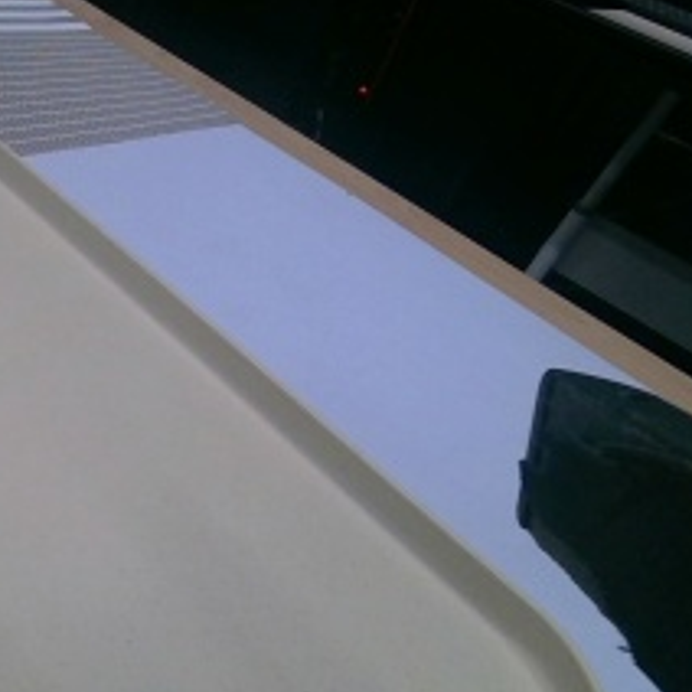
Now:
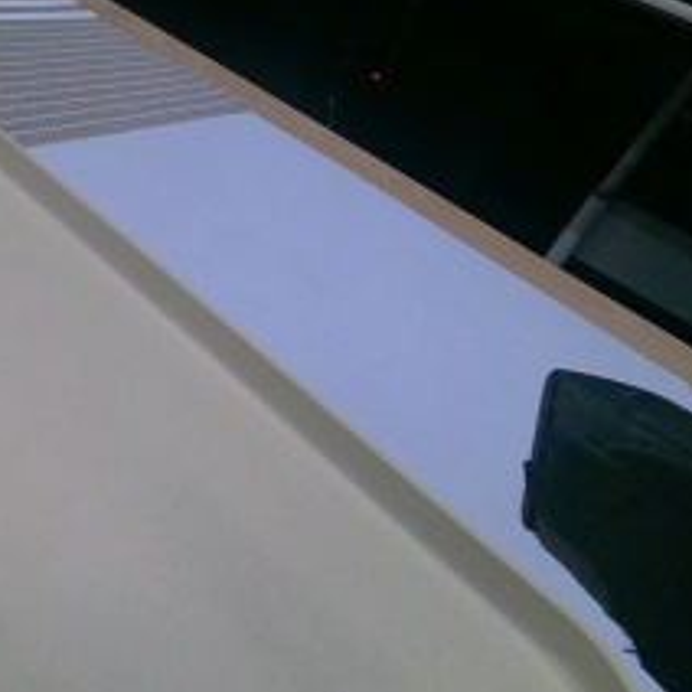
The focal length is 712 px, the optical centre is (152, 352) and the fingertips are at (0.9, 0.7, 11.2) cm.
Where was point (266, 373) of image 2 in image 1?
[251, 378]
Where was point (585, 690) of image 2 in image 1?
[553, 683]
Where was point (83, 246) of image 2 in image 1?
[76, 252]
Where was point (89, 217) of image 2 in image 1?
[82, 224]
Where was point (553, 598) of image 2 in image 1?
[524, 597]
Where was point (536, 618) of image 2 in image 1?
[507, 614]
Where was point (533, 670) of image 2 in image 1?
[504, 664]
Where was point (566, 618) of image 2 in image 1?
[537, 616]
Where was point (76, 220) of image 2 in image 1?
[70, 227]
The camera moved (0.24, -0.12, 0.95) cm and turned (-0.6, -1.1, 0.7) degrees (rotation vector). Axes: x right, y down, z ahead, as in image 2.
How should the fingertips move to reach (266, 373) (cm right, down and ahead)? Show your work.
In image 1: (251, 378)
Lens distortion: small
Corrected for the turn = (251, 378) rotated by (0.6, 1.1, -0.7) degrees = (265, 369)
Shift in y = 369 - 373 = -4 px, too small to triangulate
Estimated depth ~ 24.4 cm
Right of the camera = (x - centre x) * depth / focal length = (266 - 152) * 24.4 / 712 = 3.9 cm
Down from the camera = (y - centre y) * depth / focal length = (373 - 352) * 24.4 / 712 = 0.7 cm
From the fingertips = (right, down, depth) - fingertips = (3.9, 0.7, 24.4) - (0.9, 0.7, 11.2) = (3.0, 0.0, 13.2) cm
Between the fingers? no
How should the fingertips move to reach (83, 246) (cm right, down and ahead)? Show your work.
In image 1: (76, 252)
Lens distortion: small
Corrected for the turn = (76, 252) rotated by (0.6, 1.1, -0.7) degrees = (88, 245)
Shift in x = 88 - 83 = 5 px, too small to triangulate
Estimated depth ~ 28.5 cm
Right of the camera = (x - centre x) * depth / focal length = (83 - 152) * 28.5 / 712 = -2.8 cm
Down from the camera = (y - centre y) * depth / focal length = (246 - 352) * 28.5 / 712 = -4.2 cm
From the fingertips = (right, down, depth) - fingertips = (-2.8, -4.2, 28.5) - (0.9, 0.7, 11.2) = (-3.7, -4.9, 17.3) cm
Between the fingers? no
